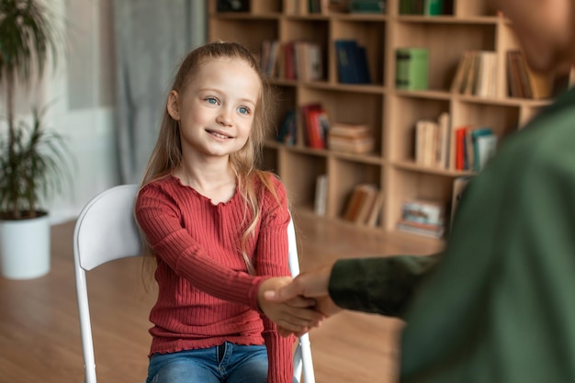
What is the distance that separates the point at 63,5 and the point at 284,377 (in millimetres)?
3440

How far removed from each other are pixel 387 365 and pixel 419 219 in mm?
1693

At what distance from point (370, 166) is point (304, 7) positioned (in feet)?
3.36

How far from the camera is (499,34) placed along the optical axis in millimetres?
3914

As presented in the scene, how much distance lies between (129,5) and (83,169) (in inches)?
39.4

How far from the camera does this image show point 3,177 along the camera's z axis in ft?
11.6

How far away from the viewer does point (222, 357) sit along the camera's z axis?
160 cm

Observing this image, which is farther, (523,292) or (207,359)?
(207,359)

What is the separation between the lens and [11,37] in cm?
346

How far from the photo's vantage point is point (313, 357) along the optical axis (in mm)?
2855

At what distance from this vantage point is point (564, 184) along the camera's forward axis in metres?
0.55

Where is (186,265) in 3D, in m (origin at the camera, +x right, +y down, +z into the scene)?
(-0.20, 0.14, 1.53)

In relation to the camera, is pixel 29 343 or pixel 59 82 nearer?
pixel 29 343

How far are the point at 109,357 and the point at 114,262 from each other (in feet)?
3.62

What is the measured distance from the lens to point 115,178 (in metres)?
4.87

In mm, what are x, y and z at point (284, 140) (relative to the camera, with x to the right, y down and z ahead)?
(-20, -316, 4938)

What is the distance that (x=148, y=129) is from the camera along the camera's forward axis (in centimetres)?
482

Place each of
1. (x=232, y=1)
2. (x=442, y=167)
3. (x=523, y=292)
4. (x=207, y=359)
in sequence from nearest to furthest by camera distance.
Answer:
(x=523, y=292)
(x=207, y=359)
(x=442, y=167)
(x=232, y=1)

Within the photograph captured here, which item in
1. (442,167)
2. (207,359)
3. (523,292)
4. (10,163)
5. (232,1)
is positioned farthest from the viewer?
(232,1)

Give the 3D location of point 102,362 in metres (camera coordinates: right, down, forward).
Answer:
(-0.65, 0.60, 2.79)

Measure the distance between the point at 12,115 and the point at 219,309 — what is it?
237cm

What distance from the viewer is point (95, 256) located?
67.1 inches

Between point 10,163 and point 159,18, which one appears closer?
point 10,163
